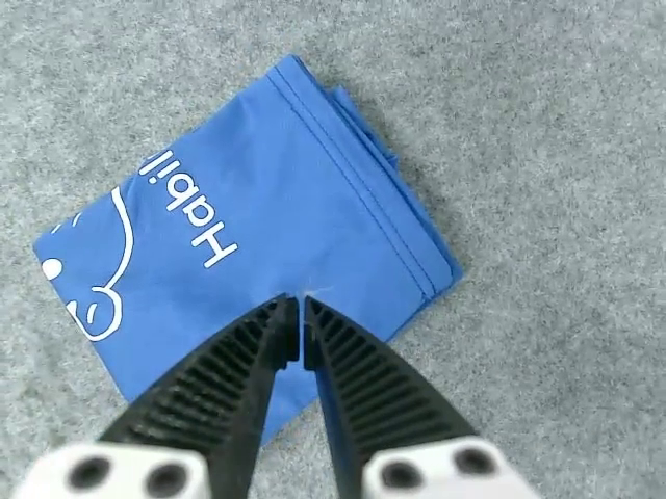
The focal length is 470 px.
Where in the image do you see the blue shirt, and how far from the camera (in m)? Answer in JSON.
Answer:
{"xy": [219, 250], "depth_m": 0.241}

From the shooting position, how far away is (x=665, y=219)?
0.248 m

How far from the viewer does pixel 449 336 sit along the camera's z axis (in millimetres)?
251

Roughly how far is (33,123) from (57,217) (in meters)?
0.056

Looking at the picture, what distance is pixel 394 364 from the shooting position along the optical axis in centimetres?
10.3

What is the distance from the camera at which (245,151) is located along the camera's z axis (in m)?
0.240

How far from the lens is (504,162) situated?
25.4 cm

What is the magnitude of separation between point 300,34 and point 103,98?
11.6cm

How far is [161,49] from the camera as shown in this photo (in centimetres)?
26.7

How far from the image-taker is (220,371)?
101 millimetres

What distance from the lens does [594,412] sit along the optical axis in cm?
24.7

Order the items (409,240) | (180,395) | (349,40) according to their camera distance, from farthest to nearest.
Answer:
(349,40) → (409,240) → (180,395)

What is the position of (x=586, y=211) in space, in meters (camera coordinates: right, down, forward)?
(0.137, -0.017, 0.251)

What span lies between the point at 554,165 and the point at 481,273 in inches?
2.73

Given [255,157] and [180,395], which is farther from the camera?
[255,157]

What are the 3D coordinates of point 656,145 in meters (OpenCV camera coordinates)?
(0.173, -0.052, 0.250)

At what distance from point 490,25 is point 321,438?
0.241m
